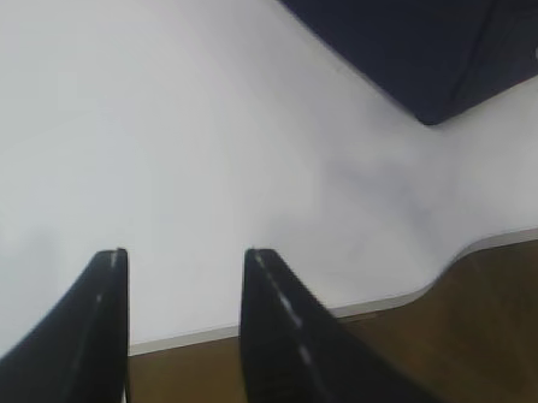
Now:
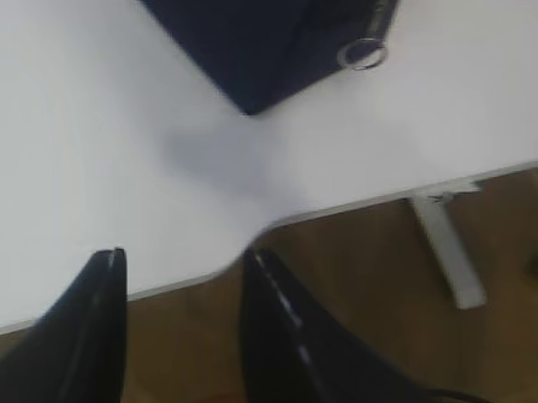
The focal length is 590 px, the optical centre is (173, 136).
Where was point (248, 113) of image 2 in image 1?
[428, 124]
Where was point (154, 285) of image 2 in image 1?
[332, 310]
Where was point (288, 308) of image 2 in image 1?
on the gripper
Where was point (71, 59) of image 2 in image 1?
[228, 81]
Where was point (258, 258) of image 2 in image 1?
on the gripper
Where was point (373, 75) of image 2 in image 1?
out of view
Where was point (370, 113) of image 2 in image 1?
out of view
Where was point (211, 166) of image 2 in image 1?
[388, 182]
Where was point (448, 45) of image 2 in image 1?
out of view
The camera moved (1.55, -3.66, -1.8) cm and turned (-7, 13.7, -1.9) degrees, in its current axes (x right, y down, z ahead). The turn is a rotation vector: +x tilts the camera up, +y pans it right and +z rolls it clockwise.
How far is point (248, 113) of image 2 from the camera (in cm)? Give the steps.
Same point in image 1: (428, 124)
Lens distortion: small
Without the rotation = (428, 124) rotated by (7, -13.7, 1.9) degrees = (276, 60)
Shift in y = 60 - 113 = -53 px
Pixels from centre = 60 - 136 = -76 px
Depth = (focal length * move down - pixels from centre * move ahead) / shift = (590 * (-3.66) - (-76) * (-1.8)) / (-53) = (-2159.4 - 136.8) / (-53) = -2296.2 / (-53) = 43.3 cm
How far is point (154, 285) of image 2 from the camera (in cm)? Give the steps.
Same point in image 1: (332, 310)
Lens distortion: small
Without the rotation = (332, 310) rotated by (7, -13.7, 1.9) degrees = (181, 232)
Shift in y = 232 - 285 = -53 px
Pixels from centre = 232 - 136 = 96 px
Depth = (focal length * move down - pixels from centre * move ahead) / shift = (590 * (-3.66) - 96 * (-1.8)) / (-53) = (-2159.4 - (-172.8)) / (-53) = -1986.6 / (-53) = 37.5 cm
